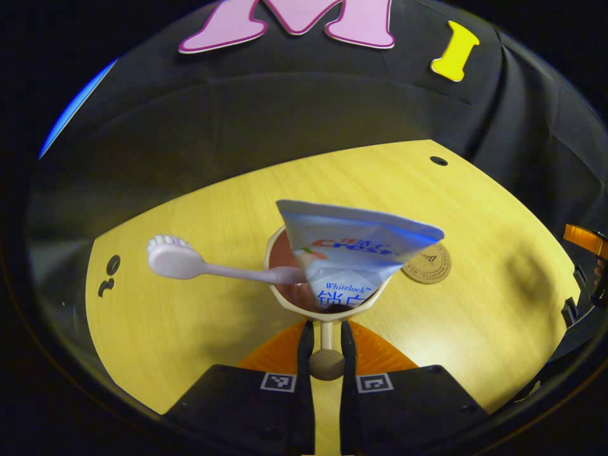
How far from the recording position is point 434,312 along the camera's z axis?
8.16 inches

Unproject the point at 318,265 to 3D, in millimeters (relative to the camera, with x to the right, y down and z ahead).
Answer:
(6, 19, 88)

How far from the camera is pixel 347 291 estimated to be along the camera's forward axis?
0.094m

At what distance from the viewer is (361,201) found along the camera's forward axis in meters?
0.360

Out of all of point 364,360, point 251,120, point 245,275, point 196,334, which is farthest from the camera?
point 251,120

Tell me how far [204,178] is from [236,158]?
0.085 meters

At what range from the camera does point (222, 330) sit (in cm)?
21.7

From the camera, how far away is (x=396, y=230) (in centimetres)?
6.6

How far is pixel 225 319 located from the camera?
0.227 m

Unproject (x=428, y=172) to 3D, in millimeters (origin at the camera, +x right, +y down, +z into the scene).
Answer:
(310, -164, 425)

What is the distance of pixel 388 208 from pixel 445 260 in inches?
5.81

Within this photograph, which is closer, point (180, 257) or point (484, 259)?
point (180, 257)

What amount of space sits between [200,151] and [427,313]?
0.477 m

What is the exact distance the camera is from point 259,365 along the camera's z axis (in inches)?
2.92

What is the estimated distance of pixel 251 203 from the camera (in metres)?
0.373

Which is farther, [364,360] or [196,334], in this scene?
[196,334]

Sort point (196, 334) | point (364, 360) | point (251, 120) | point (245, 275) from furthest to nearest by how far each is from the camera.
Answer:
point (251, 120)
point (196, 334)
point (245, 275)
point (364, 360)

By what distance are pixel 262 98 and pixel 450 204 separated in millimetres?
439

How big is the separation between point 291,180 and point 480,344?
1.574 feet

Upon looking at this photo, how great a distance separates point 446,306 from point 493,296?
0.346 feet

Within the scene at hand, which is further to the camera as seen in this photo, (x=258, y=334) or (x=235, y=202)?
(x=235, y=202)

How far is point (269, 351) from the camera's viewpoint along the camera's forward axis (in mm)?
90

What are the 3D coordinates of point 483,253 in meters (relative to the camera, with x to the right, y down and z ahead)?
(0.320, 0.052, 0.255)
